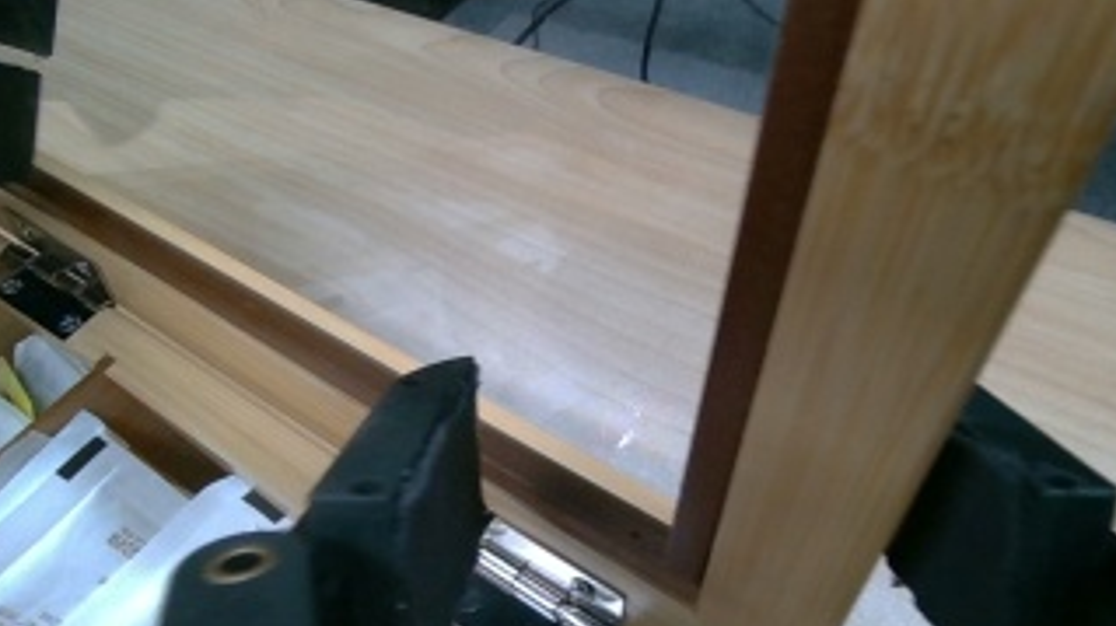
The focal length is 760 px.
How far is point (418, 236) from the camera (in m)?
0.274
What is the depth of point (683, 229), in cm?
26.4
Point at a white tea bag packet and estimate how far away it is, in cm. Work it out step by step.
Location: (110, 498)
Endpoints: (7, 532), (76, 606)
Size in the image = √((76 - 7)² + (606 - 532)²) = 101 px
Actual size ≈ 2.0 cm
Distance = focal length × actual size / size in the image = 760 × 2.0 / 101 = 15.0 cm
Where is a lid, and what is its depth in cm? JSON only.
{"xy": [662, 278], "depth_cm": 25.3}
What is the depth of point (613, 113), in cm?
30.2
